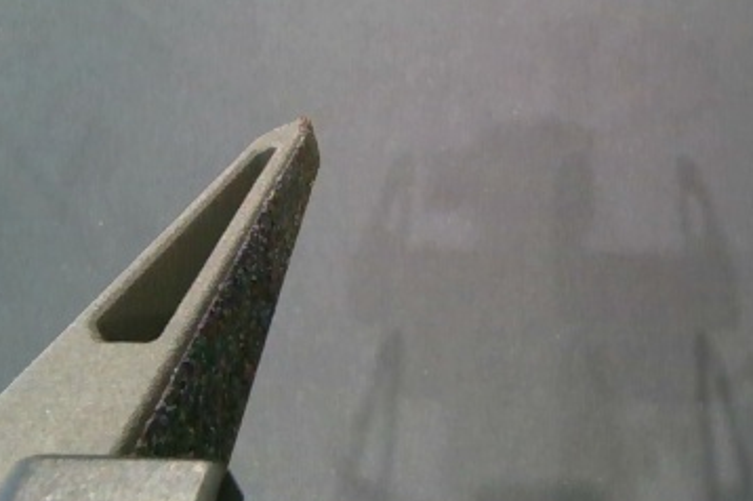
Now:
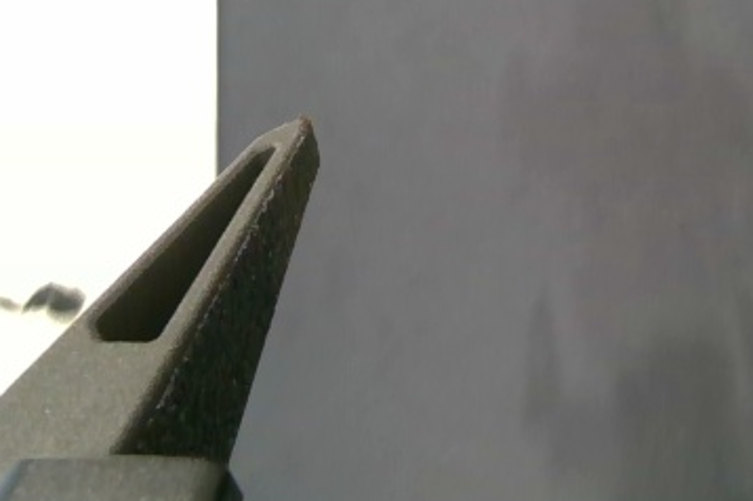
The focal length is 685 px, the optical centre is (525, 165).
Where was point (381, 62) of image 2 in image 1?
out of view
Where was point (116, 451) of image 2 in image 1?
on the gripper
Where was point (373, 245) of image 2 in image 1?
[150, 120]
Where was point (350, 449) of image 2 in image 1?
hidden
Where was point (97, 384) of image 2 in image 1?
on the gripper
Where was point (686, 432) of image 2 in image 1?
[569, 418]
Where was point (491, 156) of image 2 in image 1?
[347, 29]
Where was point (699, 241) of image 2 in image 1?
[612, 158]
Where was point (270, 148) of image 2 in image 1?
on the gripper
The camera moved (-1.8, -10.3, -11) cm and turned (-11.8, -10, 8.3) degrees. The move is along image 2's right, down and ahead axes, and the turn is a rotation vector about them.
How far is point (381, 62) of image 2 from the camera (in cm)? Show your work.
In image 1: out of view, so can't triangulate
Estimated depth ≈ 41.5 cm
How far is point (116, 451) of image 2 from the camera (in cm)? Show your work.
In image 1: it moves with the camera, so can't triangulate
Estimated depth ≈ 6.5 cm
